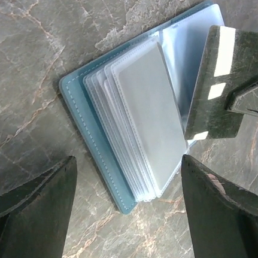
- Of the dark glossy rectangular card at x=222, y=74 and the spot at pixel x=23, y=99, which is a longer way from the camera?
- The more distant is the dark glossy rectangular card at x=222, y=74.
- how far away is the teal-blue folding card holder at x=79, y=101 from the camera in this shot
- Roughly 14.2cm from the viewpoint.
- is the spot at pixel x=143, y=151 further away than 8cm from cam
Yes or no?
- yes
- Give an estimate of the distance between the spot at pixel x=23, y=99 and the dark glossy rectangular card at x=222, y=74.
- roughly 13.8cm
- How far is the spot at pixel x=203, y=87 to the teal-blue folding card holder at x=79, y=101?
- 9.6cm
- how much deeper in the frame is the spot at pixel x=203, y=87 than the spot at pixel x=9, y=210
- Depth difference is 11.4cm.
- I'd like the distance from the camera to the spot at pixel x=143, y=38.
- Roughly 17.5cm.
